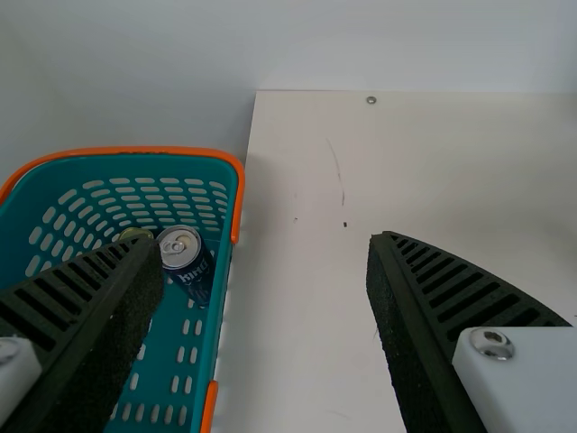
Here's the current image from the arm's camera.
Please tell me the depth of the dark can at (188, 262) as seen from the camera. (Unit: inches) ~15.1 in
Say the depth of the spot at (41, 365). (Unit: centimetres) ~6.7 cm
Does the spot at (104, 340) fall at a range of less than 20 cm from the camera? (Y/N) Y
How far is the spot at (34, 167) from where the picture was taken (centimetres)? ~40.4 cm
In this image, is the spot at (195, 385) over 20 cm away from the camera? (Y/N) Y
